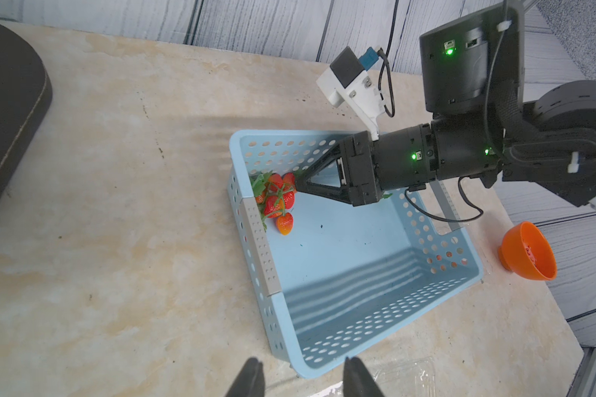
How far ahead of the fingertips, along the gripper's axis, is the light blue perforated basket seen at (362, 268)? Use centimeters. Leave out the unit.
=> 21.6
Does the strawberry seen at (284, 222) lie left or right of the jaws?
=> left
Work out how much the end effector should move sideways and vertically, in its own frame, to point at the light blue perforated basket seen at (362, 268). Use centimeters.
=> right by 9.3, down by 12.6
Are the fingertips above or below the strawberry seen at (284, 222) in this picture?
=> below
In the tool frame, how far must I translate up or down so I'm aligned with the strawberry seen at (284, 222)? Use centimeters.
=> down by 5.1
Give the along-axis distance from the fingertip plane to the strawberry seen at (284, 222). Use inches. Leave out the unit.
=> 7.8
